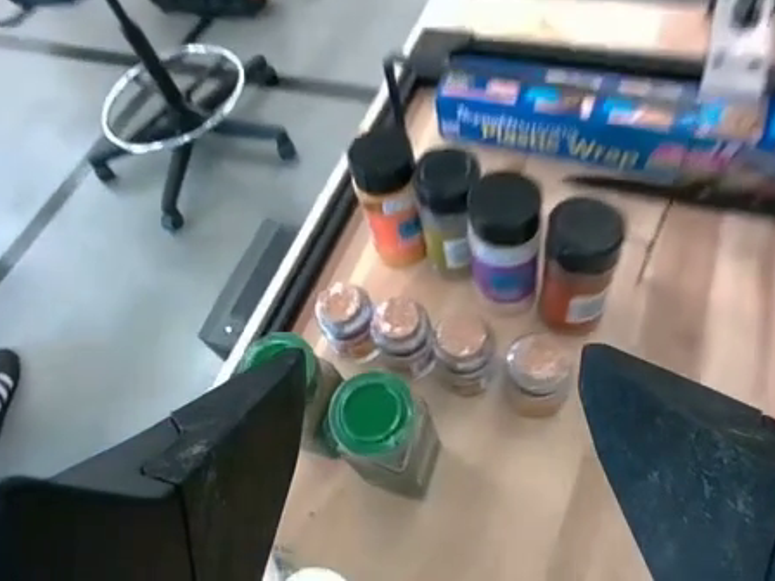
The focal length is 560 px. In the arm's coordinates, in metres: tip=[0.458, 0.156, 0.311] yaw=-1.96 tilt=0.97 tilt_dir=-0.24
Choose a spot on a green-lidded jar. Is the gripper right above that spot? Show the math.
Green-lidded jar: at (322, 376)
Spot straight below the gripper: (498, 563)
Error right in the picture ≈ -0.084 m
Error up in the picture ≈ 0.084 m
Picture right, in the arm's axes = (cos(yaw), sin(yaw)) = (cos(-1.96), sin(-1.96)) = (-0.379, -0.925)
Picture up, in the arm's axes = (-sin(yaw), cos(yaw)) = (0.925, -0.379)
Move = error right * picture right + error up * picture up = -0.084 * (-0.379, -0.925) + 0.084 * (0.925, -0.379) = (0.110, 0.046) m
Goal = tip + move = (0.458, 0.156) + (0.110, 0.046) = (0.568, 0.202) m
Length of the move = sqrt(0.110^2 + 0.046^2) = 0.119 m
Lined up (within 0.02 m)? 0.119 >= 0.02, so no
